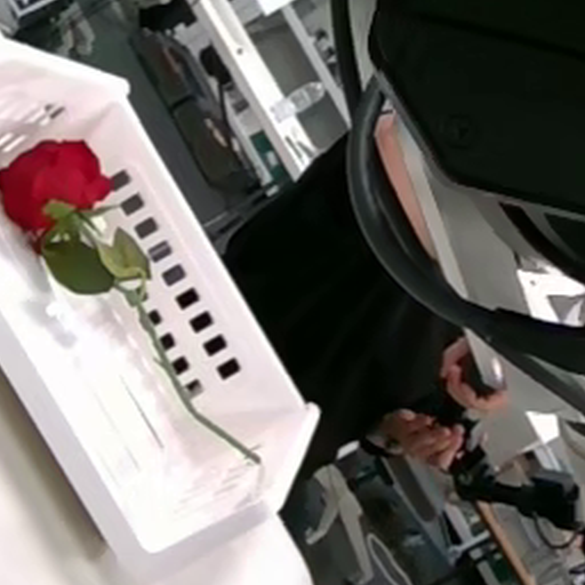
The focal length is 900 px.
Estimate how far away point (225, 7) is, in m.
3.33
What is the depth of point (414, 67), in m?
0.12
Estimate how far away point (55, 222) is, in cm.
70.5
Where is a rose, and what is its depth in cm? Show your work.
Location: (26, 193)
Opposite edges: (6, 210), (97, 157)
Apparent size = √((97 − 6)² + (210 − 157)²) = 105 px
Real size ≈ 8.2 cm
Distance = focal length × real size ÷ apparent size = 900 × 8.2 ÷ 105 = 70.3 cm
